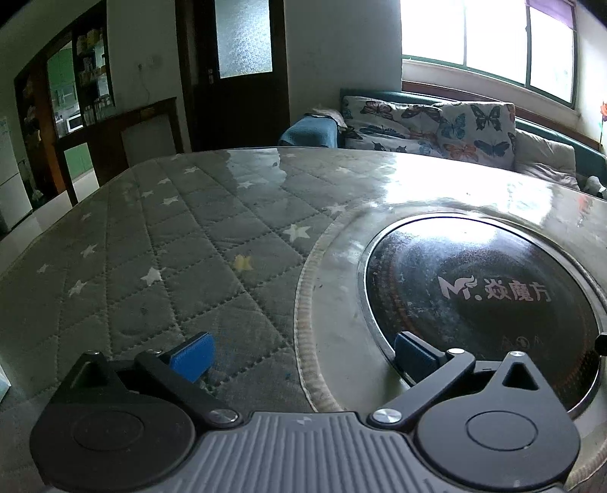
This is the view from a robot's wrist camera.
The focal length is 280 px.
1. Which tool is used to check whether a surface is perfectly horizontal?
A spirit level
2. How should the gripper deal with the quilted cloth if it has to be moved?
Pinch it gently by an edge and lift slowly so it doesn't snag or drag anything along.
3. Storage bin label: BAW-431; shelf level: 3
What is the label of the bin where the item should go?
The item should go in the bin labelled BAW-431.
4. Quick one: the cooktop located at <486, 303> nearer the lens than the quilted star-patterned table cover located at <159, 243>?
Yes
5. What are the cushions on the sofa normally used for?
They are used to make sitting or leaning on the sofa more comfortable.
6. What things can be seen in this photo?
There is a table with a grey quilted cover, a round black panel, a sofa with cushions, a window, a door and a two-fingered gripper.
